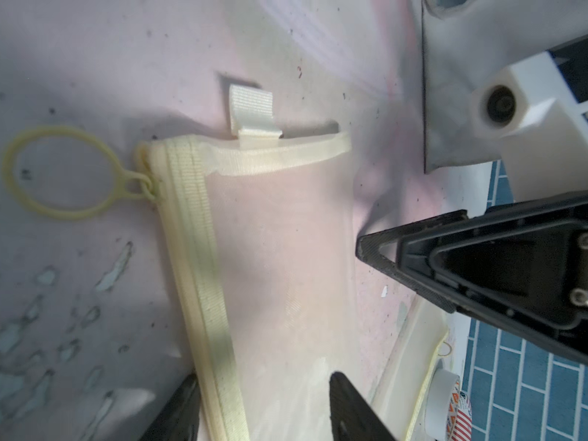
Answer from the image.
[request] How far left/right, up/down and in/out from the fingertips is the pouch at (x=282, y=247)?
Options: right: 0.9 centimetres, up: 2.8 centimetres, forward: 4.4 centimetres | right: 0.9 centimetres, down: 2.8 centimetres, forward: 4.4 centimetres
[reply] right: 0.9 centimetres, up: 2.8 centimetres, forward: 4.4 centimetres
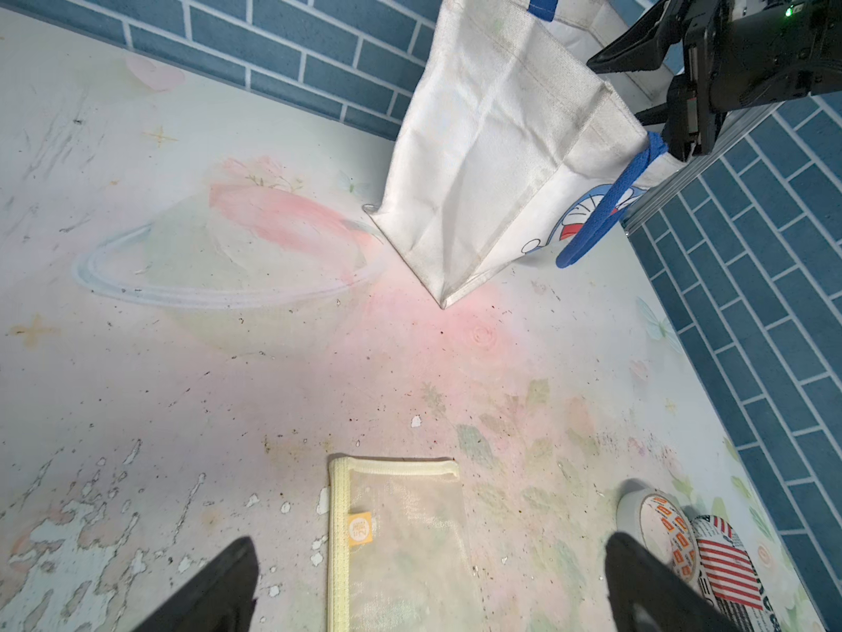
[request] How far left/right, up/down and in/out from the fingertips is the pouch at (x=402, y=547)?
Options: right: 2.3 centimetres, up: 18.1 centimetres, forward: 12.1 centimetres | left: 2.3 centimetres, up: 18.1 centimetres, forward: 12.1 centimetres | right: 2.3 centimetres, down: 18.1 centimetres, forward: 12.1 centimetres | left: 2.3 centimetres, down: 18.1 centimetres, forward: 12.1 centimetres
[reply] left: 2.3 centimetres, down: 18.1 centimetres, forward: 12.1 centimetres
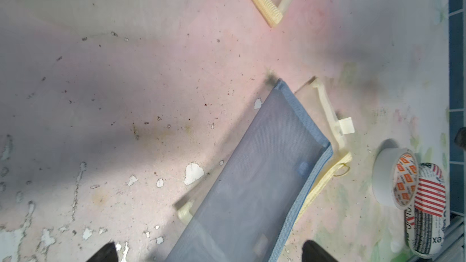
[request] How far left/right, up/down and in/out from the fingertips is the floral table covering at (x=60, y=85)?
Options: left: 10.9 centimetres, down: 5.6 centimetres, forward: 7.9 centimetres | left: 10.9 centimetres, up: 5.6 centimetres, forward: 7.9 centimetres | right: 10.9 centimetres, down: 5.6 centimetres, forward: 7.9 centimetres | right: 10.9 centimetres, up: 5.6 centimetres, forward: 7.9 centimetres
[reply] left: 10.9 centimetres, up: 5.6 centimetres, forward: 7.9 centimetres
